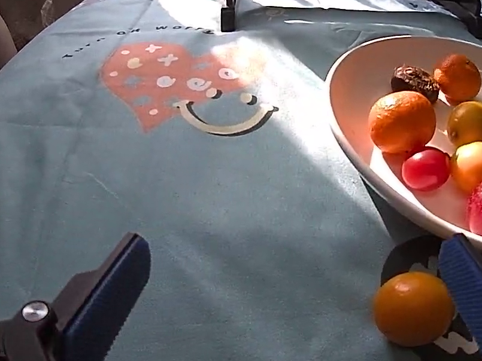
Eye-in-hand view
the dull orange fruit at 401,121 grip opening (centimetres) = 4.5
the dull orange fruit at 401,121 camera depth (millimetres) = 224
